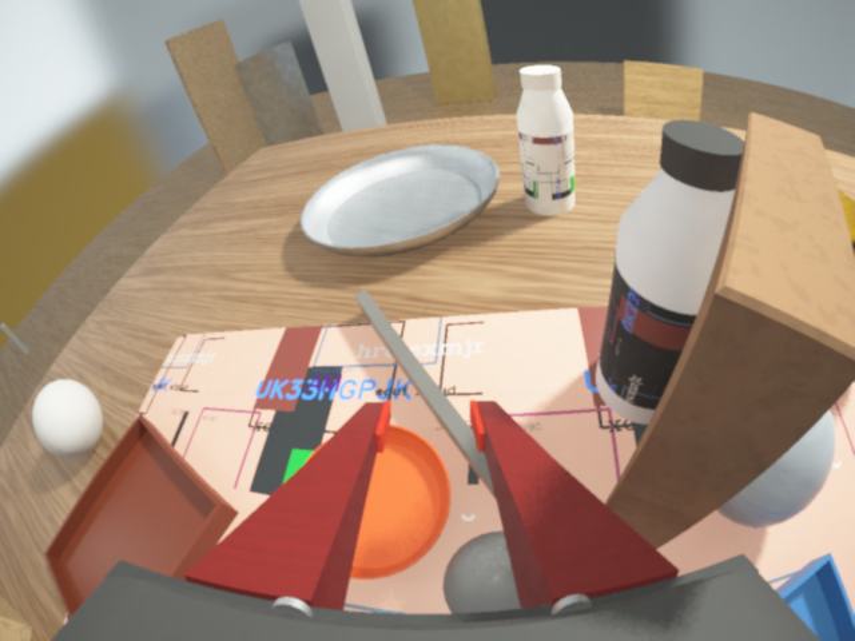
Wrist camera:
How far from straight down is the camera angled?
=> 45 deg.
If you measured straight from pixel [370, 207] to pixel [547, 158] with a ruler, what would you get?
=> 17.9cm.
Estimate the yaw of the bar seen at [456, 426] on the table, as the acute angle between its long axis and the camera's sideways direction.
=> 60 deg.
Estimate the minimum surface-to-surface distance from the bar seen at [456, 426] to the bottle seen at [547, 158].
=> 15.9cm.
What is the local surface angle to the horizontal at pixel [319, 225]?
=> 40 deg.
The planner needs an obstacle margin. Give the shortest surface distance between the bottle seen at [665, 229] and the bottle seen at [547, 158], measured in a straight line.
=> 14.2cm.
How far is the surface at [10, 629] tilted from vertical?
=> 0 deg.
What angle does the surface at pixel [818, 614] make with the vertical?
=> 90 deg.
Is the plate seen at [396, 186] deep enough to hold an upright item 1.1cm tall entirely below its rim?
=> Yep.
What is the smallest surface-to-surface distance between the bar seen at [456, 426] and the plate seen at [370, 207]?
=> 3.9cm.
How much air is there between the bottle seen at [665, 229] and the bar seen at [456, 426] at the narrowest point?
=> 6.7cm.
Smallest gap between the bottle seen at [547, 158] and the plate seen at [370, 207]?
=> 2.1cm.
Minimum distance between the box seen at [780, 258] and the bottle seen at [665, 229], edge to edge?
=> 0.5cm.
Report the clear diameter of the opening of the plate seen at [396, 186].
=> 18.5cm.
